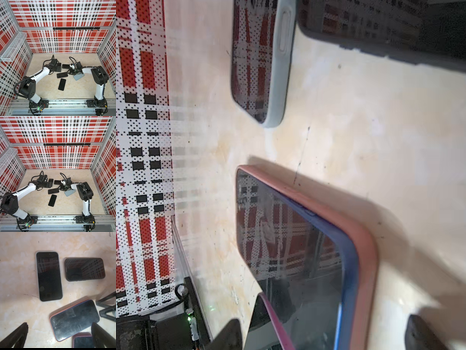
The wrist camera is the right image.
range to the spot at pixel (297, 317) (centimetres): 13.1
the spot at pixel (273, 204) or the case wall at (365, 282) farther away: spot at pixel (273, 204)
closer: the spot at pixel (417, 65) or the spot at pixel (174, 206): spot at pixel (417, 65)
